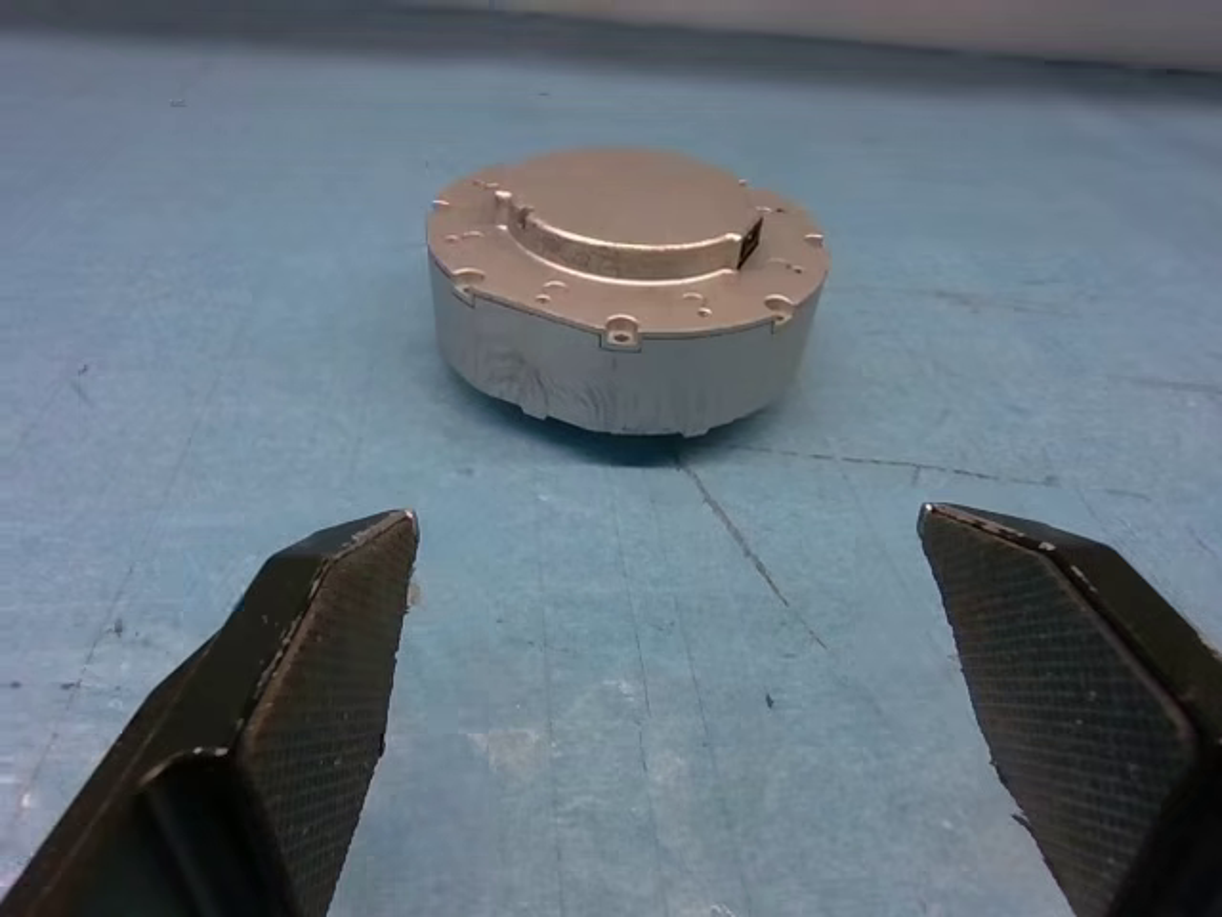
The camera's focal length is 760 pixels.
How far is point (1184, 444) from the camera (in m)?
0.25
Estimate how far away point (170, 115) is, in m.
0.39
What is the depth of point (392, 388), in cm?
24.2
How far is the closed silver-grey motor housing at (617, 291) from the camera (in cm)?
21.5
